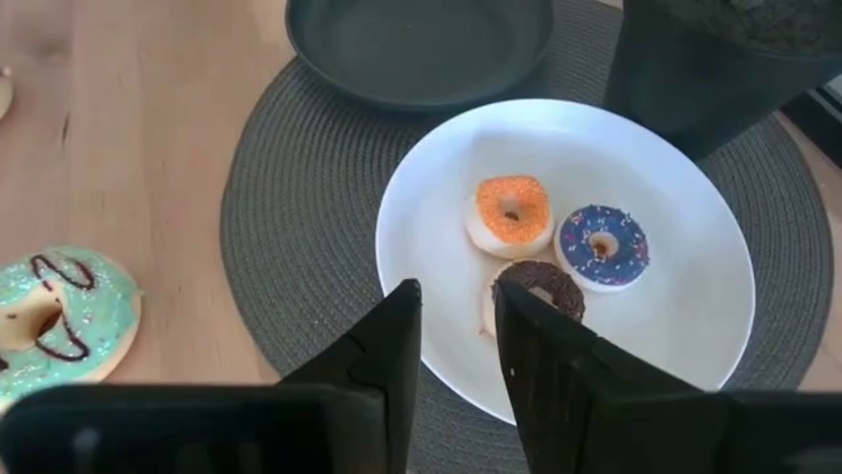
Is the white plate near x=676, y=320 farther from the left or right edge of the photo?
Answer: left
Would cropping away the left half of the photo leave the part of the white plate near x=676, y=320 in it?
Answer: yes
